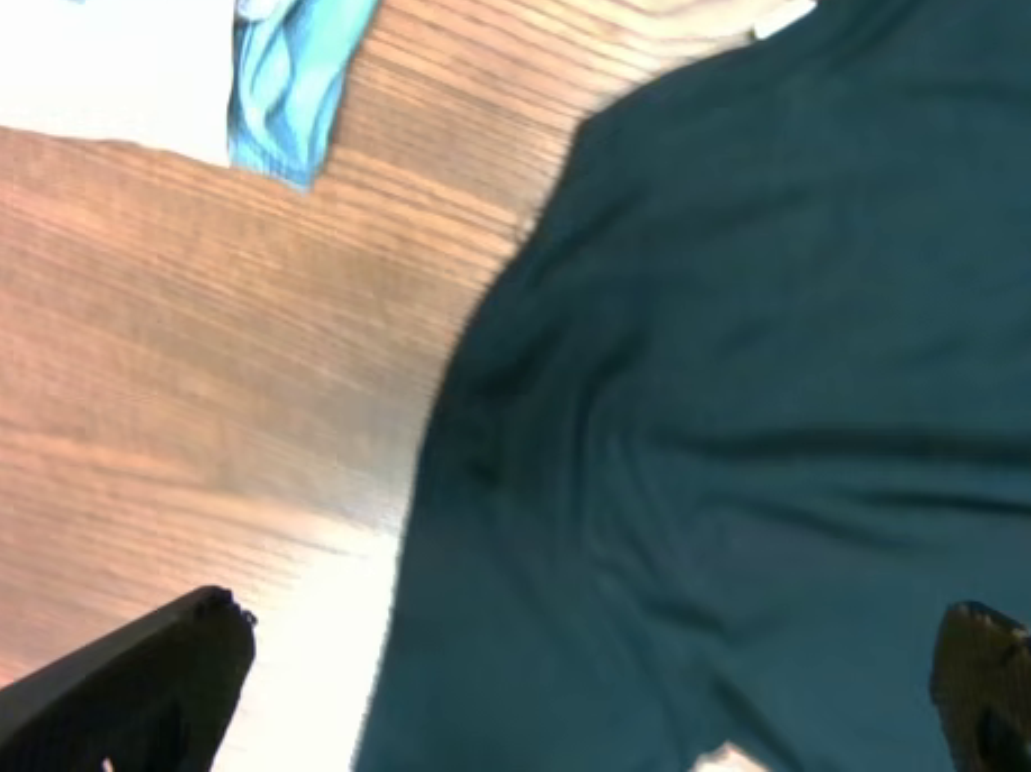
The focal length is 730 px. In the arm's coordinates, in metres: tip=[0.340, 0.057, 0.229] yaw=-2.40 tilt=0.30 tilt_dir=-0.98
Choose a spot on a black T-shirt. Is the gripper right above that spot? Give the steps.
Black T-shirt: at (881, 366)
Going straight down, the gripper lands at: (563, 362)
Gap right in the image ≈ 0.145 m
Gap up in the image ≈ 0.000 m
Image right, in the arm's axes = (cos(yaw), sin(yaw)) = (cos(-2.40), sin(-2.40)) = (-0.737, -0.675)
Image up, in the arm's axes = (-sin(yaw), cos(yaw)) = (0.675, -0.737)
Move = gap right * image right + gap up * image up = 0.145 * (-0.737, -0.675) + 0.000 * (0.675, -0.737) = (-0.107, -0.098) m
Target = tip + move = (0.340, 0.057) + (-0.107, -0.098) = (0.233, -0.041) m
Distance to move = sqrt((-0.107)^2 + (-0.098)^2) = 0.145 m
Lined up (within 0.02 m)? 0.145 >= 0.02, so no
